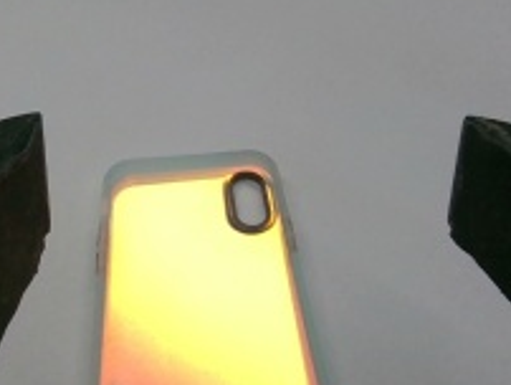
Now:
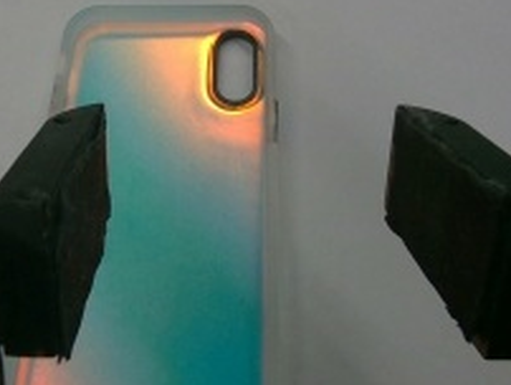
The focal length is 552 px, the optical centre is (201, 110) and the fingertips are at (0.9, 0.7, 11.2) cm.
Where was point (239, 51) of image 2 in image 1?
[250, 188]
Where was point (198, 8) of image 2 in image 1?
[210, 156]
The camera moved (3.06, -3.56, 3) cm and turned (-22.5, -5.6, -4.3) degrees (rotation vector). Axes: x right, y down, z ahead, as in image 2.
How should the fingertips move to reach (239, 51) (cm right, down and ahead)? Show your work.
Same point in image 1: (250, 188)
Lens distortion: small
With the camera's turn undone = (250, 188) rotated by (22.5, 5.6, 4.3) degrees = (310, -27)
Disparity in y = -27 − 51 = -78 px
Pixels from centre = -27 − 110 = -137 px
Depth = (focal length × move down − pixels from centre × move ahead) ÷ disparity = (552 × (-3.56) − (-137) × 3) ÷ (-78) = (-1965.12 − (-411)) ÷ (-78) = -1554.12 ÷ (-78) = 19.9 cm
Right of the camera = (x − centre x) × depth ÷ focal length = (239 − 201) × 19.9 ÷ 552 = 1.4 cm
Down from the camera = (y − centre y) × depth ÷ focal length = (51 − 110) × 19.9 ÷ 552 = -2.1 cm
From the fingertips = (right, down, depth) − fingertips = (1.4, -2.1, 19.9) − (0.9, 0.7, 11.2) = (0.5, -2.8, 8.7) cm
Between the fingers? no
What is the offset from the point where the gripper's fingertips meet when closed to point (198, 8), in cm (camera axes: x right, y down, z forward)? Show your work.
Same point in image 1: (210, 156)
Lens distortion: small
With the camera's turn undone = (210, 156) rotated by (22.5, 5.6, 4.3) degrees = (271, -64)
Disparity in x = 271 − 198 = 73 px
Pixels from centre = 271 − 201 = 70 px
Depth = (focal length × move right − pixels from centre × move ahead) ÷ disparity = (552 × 3.06 − 70 × 3) ÷ 73 = (1689.12 − 210) ÷ 73 = 1479.12 ÷ 73 = 20.3 cm
Right of the camera = (x − centre x) × depth ÷ focal length = (198 − 201) × 20.3 ÷ 552 = -0.1 cm
Down from the camera = (y − centre y) × depth ÷ focal length = (8 − 110) × 20.3 ÷ 552 = -3.8 cm
From the fingertips = (right, down, depth) − fingertips = (-0.1, -3.8, 20.3) − (0.9, 0.7, 11.2) = (-1.0, -4.5, 9.1) cm
Between the fingers? no
